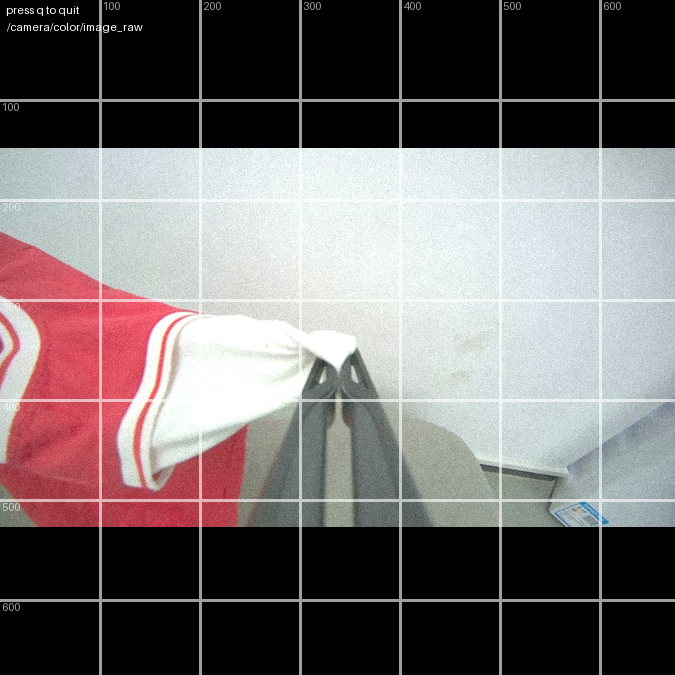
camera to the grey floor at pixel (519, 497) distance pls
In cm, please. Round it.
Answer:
72
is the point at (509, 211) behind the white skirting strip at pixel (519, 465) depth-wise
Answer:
No.
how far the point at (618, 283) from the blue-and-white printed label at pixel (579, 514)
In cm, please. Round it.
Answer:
62
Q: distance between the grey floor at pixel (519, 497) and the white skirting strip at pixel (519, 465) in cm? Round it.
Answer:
9
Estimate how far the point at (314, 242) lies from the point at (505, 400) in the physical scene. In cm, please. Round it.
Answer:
56
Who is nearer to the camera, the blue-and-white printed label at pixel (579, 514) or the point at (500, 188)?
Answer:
point at (500, 188)
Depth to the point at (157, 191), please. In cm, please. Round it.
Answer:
39
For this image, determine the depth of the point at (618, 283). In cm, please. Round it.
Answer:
42
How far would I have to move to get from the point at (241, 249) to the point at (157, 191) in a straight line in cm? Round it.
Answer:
15
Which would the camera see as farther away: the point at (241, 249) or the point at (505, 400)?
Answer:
point at (505, 400)
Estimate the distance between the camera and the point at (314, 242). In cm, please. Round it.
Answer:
42
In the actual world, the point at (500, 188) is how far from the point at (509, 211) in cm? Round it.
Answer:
4
